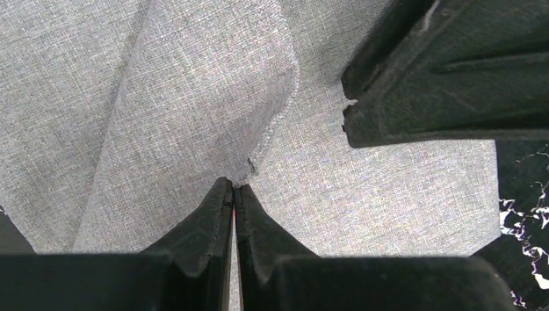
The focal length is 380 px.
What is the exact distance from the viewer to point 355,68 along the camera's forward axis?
0.540 ft

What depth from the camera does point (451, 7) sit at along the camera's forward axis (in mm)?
107

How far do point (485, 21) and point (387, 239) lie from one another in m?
0.15

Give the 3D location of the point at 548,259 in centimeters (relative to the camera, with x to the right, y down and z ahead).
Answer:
(20.0, 7.6, 29.9)

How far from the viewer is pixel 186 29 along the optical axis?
0.16 metres

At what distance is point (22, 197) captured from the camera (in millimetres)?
166

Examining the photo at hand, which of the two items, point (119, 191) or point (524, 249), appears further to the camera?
point (524, 249)

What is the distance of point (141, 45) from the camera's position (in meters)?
0.16

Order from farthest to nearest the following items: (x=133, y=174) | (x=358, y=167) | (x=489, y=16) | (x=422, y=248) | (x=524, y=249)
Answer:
(x=524, y=249) > (x=422, y=248) > (x=358, y=167) > (x=133, y=174) > (x=489, y=16)

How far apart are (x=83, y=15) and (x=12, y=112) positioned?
5.2cm

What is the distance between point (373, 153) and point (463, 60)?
3.97 inches

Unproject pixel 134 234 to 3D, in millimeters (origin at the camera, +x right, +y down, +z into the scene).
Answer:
(-72, 40, 190)

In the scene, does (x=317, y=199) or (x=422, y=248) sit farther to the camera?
(x=422, y=248)

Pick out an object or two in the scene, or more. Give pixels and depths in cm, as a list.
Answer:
- cloth (138, 76): 16.1 cm

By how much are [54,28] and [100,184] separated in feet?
0.24

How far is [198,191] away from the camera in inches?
7.54

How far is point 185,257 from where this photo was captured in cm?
7.5

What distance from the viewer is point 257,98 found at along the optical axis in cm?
17.9
